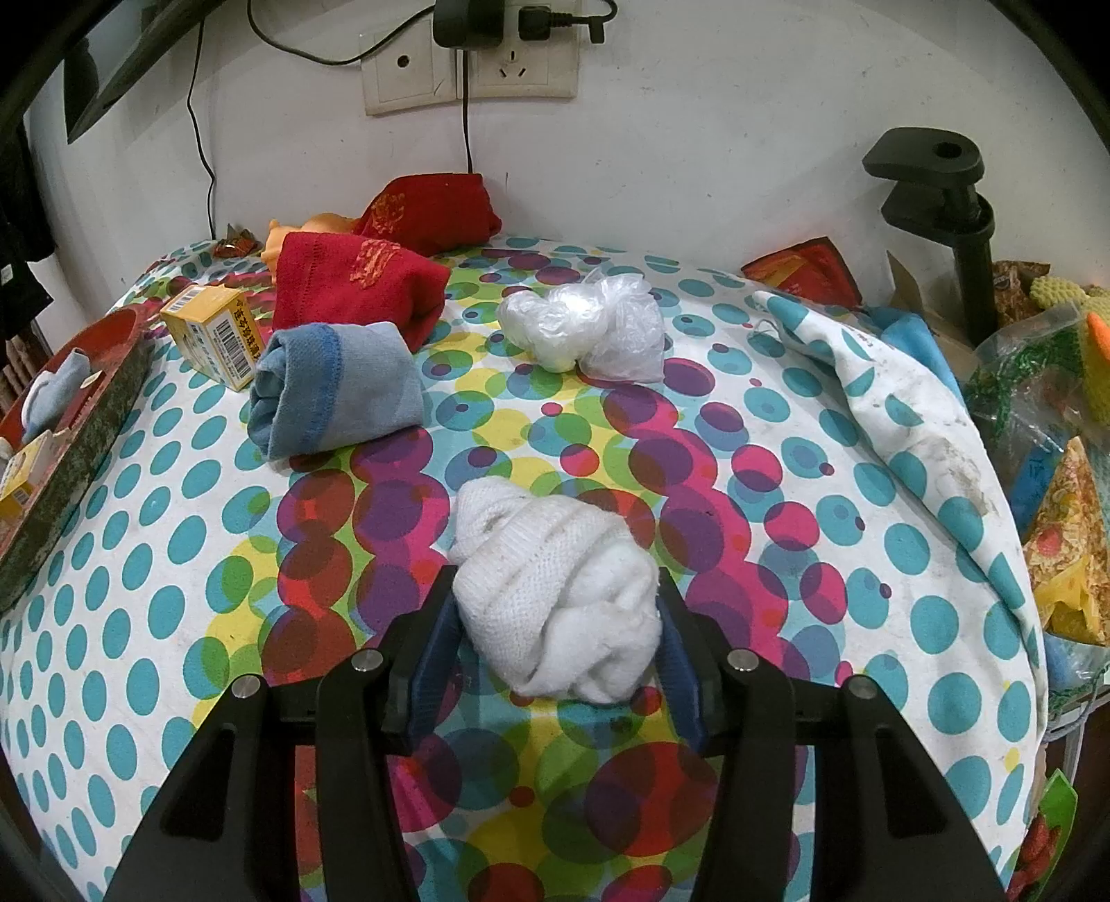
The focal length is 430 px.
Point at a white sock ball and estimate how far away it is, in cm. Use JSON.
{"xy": [556, 590], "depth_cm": 9.5}
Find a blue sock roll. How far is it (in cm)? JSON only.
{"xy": [334, 399], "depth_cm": 13.9}
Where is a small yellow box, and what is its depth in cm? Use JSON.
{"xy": [216, 333], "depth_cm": 16.4}
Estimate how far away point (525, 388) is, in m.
0.187
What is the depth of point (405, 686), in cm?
6.9
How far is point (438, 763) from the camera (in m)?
0.094
